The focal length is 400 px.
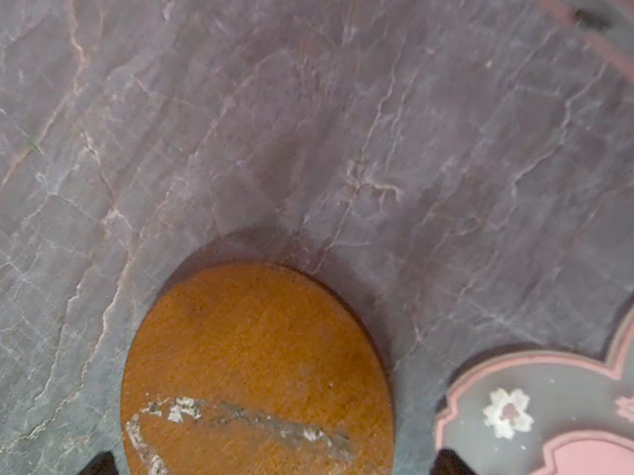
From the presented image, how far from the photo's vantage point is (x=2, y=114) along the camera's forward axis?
203 mm

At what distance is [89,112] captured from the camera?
7.43 inches

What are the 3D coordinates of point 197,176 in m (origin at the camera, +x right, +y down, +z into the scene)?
(-0.053, -0.025, 0.172)

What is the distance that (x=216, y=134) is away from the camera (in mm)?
171

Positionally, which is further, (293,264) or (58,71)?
(58,71)

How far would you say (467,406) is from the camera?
0.140 meters

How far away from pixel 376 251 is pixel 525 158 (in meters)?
0.056

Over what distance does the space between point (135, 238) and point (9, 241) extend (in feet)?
0.264

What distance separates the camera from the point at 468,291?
0.144m

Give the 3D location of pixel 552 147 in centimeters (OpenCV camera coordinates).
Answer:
(7.5, -2.7, 14.2)

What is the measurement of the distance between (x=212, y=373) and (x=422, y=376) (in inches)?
3.06

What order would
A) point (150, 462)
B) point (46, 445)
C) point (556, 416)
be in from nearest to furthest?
1. point (556, 416)
2. point (150, 462)
3. point (46, 445)

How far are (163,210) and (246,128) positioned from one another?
0.165 ft

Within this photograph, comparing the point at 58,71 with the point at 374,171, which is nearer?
the point at 374,171

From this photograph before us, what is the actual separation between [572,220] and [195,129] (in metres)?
0.144

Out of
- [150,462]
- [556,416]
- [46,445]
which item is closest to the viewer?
[556,416]

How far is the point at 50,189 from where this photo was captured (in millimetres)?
190

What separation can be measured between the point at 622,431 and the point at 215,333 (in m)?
0.133

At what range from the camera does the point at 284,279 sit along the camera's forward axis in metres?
0.148

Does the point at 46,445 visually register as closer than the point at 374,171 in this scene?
No

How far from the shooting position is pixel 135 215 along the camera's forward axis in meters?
0.177

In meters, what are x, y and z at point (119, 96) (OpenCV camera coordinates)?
(-0.096, -0.063, 0.185)

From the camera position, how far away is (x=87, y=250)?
0.182m
